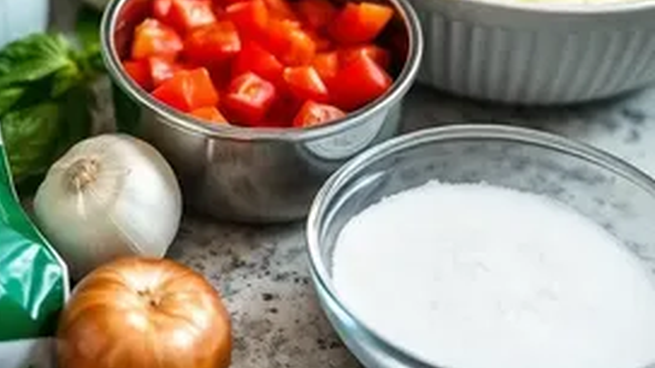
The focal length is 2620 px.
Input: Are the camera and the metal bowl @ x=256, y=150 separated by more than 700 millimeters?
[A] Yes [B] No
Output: A
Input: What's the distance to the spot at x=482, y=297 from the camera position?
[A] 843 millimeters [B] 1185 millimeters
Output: A
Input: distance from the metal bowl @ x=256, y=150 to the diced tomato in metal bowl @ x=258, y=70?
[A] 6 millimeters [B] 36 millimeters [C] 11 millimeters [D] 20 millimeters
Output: B
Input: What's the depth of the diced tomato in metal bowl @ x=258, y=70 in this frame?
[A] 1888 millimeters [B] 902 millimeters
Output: B
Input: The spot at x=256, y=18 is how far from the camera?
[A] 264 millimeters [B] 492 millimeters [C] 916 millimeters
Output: C
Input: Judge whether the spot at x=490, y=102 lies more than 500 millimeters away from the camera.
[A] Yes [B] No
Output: A
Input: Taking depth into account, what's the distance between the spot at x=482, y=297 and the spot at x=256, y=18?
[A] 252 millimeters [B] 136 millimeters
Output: B
